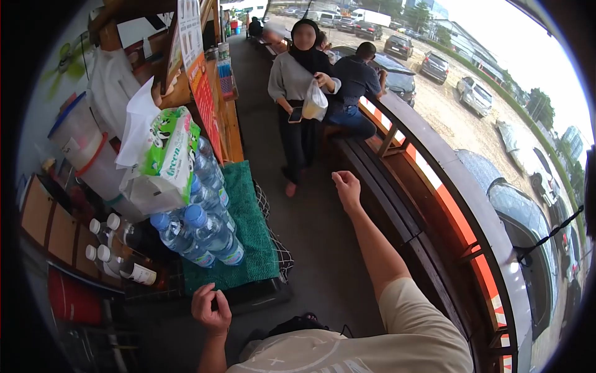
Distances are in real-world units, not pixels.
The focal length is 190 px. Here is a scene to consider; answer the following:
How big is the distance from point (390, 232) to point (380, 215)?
14.8 cm

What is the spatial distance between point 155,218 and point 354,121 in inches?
74.29

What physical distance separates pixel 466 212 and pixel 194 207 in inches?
63.69

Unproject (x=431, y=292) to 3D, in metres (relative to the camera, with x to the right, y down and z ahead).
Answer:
(0.877, 0.707, 1.009)

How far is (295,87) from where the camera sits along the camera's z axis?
108.2 centimetres

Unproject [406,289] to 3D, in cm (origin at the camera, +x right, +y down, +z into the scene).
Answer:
(20.2, 19.8, 32.0)

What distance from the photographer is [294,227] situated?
5.669 feet

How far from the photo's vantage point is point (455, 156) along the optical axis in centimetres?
140.3

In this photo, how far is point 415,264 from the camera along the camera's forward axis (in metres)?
1.127

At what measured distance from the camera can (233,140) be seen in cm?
107.0

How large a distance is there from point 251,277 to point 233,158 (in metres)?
0.741

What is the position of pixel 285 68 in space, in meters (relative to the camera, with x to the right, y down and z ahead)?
(-0.140, -0.774, 1.008)

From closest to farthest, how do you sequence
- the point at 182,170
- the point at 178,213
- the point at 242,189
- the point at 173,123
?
the point at 182,170, the point at 173,123, the point at 178,213, the point at 242,189

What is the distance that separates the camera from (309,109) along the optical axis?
963 millimetres

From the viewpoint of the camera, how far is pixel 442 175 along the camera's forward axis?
130.4 centimetres

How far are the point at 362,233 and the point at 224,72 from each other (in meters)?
1.036

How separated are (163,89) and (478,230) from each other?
6.382 ft

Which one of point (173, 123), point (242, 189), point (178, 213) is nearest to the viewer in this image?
point (173, 123)

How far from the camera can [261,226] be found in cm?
50.8

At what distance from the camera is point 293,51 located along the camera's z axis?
998mm

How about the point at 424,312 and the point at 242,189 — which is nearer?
the point at 424,312

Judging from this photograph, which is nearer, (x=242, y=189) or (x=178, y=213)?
(x=178, y=213)
